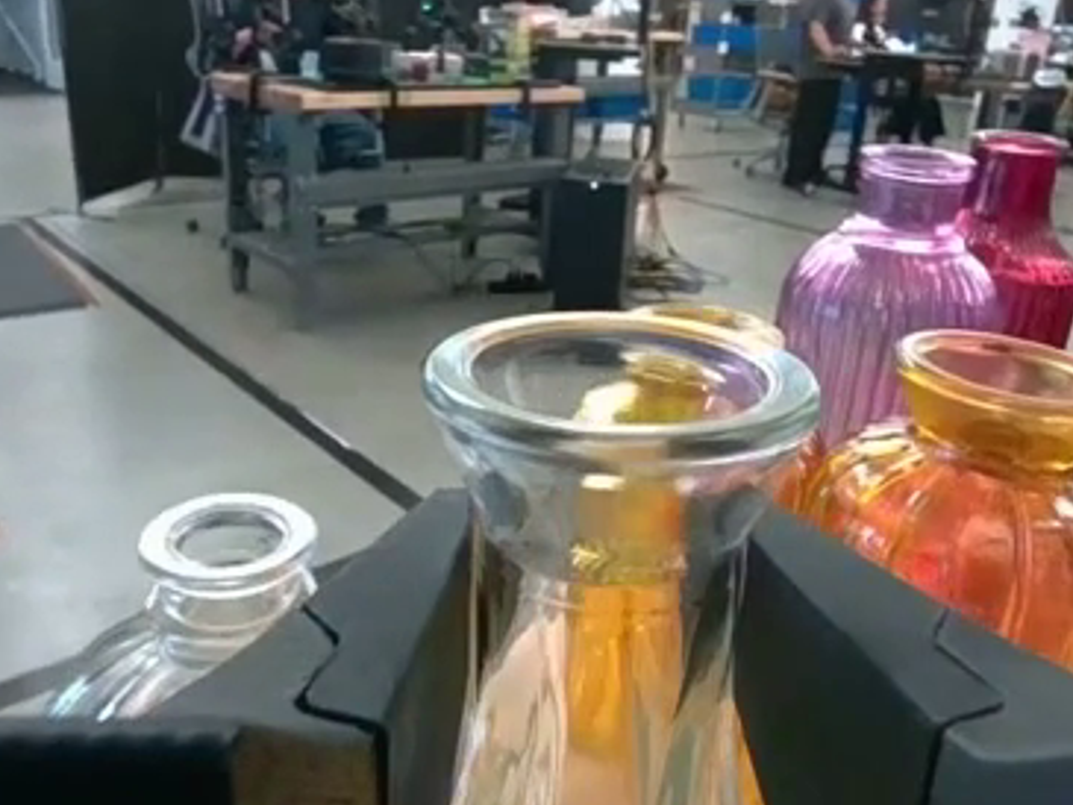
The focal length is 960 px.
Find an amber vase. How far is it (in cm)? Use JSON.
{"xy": [962, 492], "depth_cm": 14.4}
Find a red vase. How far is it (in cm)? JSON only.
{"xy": [1006, 230], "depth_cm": 31.8}
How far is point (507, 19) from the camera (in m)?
3.526
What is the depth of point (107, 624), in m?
1.814
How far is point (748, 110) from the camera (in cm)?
591.2
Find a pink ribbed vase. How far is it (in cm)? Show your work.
Location: (889, 277)
Edge pixels: (778, 309), (983, 270)
Apparent size = √((983 - 778)² + (309 - 270)²) = 209 px
Real size ≈ 5.4 cm
Distance from the camera = focal length · real size / apparent size = 960 · 5.4 / 209 = 24.8 cm
